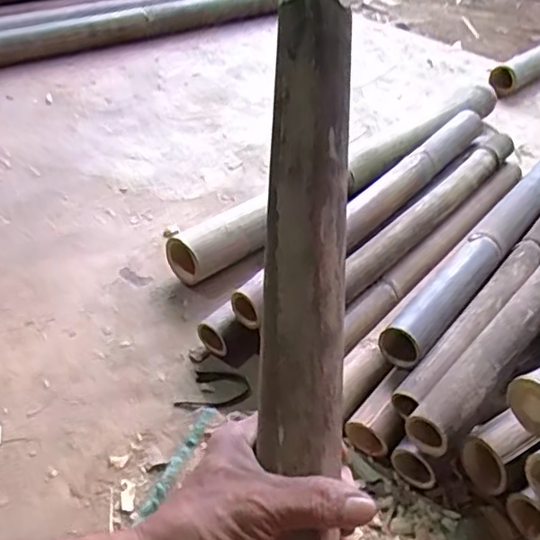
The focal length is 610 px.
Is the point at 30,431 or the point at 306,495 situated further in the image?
the point at 30,431

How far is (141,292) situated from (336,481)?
1.931 feet

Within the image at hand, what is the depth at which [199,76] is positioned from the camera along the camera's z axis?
4.864ft

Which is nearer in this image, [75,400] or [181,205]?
[75,400]

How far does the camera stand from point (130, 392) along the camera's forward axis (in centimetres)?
74.8

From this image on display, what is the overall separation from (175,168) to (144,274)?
309mm

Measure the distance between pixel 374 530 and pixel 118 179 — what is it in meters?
0.77

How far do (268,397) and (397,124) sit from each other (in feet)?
3.35

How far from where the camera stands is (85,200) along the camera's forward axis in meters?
1.06

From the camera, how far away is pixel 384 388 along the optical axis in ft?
2.33

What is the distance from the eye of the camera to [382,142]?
111.2 cm

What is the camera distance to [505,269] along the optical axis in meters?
0.82

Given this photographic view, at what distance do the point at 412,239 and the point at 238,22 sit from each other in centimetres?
101.6

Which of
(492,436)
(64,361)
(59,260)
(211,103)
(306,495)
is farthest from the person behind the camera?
(211,103)

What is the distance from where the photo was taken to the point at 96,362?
0.79 m

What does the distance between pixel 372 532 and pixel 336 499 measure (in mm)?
323

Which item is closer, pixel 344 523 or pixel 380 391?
pixel 344 523

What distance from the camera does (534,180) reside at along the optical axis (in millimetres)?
980

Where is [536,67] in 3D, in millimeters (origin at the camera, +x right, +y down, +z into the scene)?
(662, -503, 1523)

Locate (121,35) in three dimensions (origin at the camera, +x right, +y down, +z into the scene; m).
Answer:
(-0.360, -0.571, 1.524)

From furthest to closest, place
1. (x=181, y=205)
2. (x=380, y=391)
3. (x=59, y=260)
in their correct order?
(x=181, y=205) → (x=59, y=260) → (x=380, y=391)

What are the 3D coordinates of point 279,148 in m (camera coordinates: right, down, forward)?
(0.006, -0.078, 0.394)

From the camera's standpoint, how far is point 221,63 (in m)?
1.50
